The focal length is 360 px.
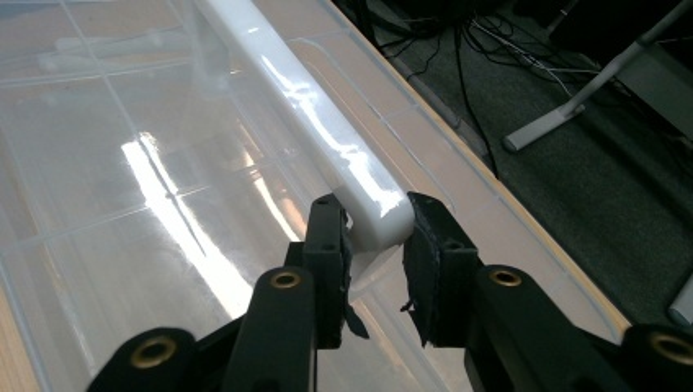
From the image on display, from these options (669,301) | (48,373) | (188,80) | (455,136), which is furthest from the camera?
(669,301)

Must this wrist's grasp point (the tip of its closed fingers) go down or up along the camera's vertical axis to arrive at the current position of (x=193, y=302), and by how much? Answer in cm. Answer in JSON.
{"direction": "down", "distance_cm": 8.0}

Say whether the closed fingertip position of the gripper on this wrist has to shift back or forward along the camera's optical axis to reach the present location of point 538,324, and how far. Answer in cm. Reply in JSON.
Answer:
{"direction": "back", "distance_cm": 5.6}

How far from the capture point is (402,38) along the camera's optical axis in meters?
1.543

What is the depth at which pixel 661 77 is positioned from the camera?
1.204 metres

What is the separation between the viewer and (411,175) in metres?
0.388

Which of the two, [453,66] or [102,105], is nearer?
[102,105]

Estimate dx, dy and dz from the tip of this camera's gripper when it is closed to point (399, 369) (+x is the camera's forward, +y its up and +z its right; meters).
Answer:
(0.184, -0.139, 0.036)

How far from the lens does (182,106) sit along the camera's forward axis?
0.367 meters

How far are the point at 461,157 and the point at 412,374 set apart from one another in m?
0.242

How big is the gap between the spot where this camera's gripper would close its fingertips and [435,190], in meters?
0.288

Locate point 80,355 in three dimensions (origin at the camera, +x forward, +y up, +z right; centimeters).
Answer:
(25.5, -11.5, -19.2)

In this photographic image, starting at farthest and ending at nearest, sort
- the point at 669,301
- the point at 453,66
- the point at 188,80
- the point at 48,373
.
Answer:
the point at 453,66 > the point at 669,301 > the point at 188,80 > the point at 48,373

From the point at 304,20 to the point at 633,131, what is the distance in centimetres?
174.0

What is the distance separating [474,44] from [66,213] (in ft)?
5.639

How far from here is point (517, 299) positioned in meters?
0.063

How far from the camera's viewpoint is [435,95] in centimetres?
142.3

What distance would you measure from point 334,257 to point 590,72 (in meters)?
2.027

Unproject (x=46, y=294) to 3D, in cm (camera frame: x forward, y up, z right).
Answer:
(26.8, -7.5, -22.7)

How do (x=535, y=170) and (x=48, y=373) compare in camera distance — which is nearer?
(x=48, y=373)

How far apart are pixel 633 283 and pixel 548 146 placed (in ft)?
1.875

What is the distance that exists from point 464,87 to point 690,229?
3.362 ft

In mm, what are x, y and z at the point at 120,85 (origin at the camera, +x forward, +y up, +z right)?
(365, 114, -233)

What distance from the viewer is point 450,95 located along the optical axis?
144.4 cm

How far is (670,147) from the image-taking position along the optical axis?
62.00 inches

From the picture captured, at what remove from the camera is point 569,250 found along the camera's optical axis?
121.4 centimetres

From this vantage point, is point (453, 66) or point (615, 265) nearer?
point (615, 265)
